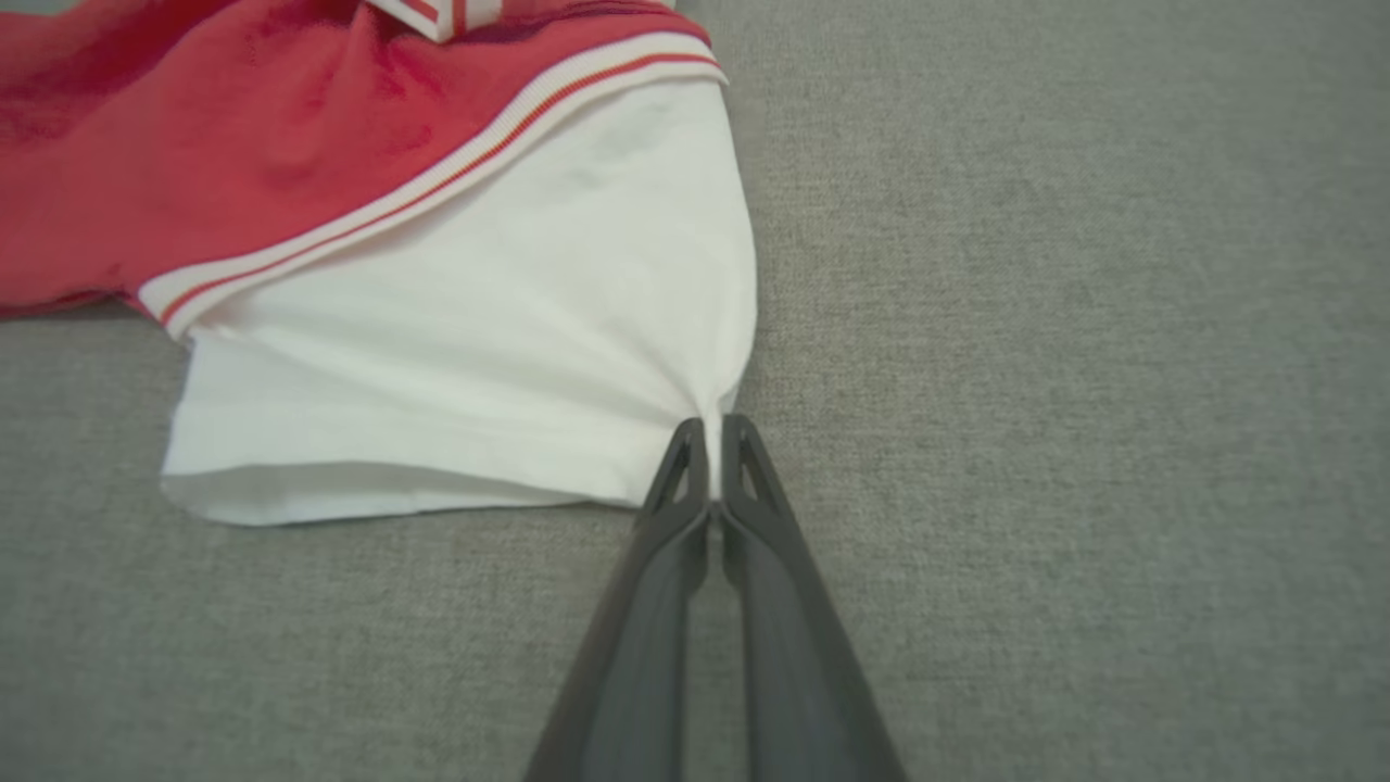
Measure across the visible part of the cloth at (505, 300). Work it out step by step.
True size ≈ 13.3 cm
Opposite edges: (202, 316), (754, 287)
Size in pixels = √((754 - 202)² + (316 - 287)²) = 553 px
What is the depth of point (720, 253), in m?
0.124
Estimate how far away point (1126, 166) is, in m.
0.135
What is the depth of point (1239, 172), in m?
0.132
